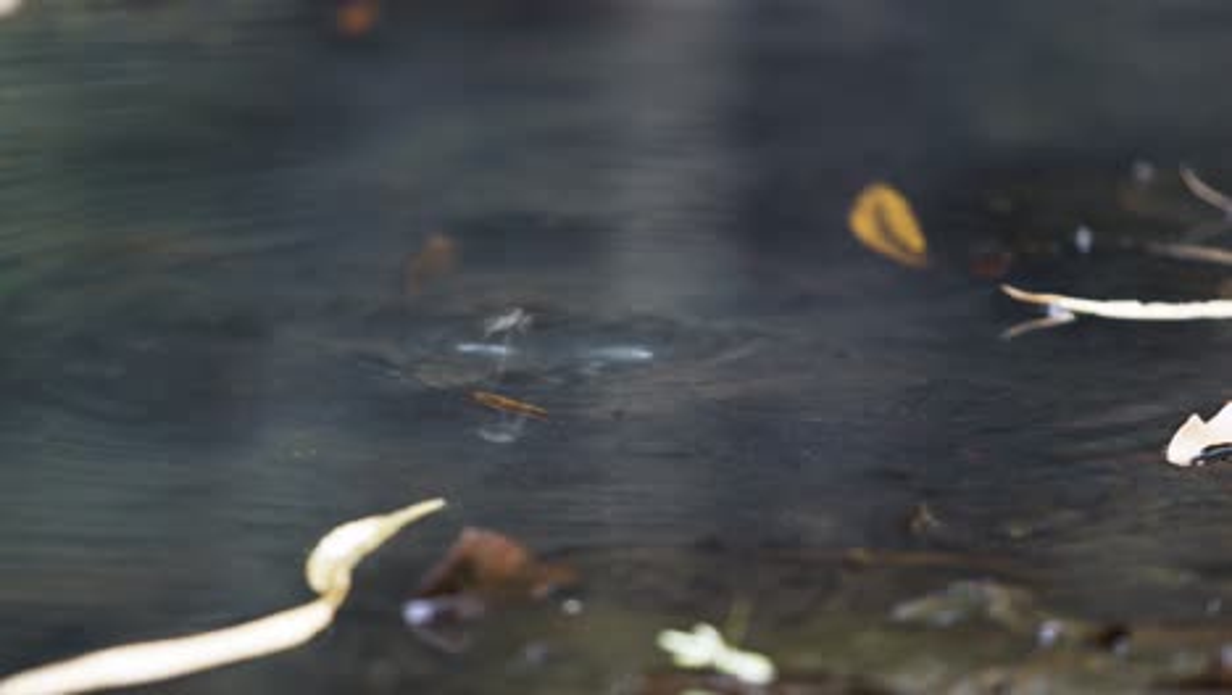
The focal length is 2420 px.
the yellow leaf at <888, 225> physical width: 21 mm
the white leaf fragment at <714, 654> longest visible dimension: 26 mm
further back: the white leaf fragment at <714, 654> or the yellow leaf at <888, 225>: the yellow leaf
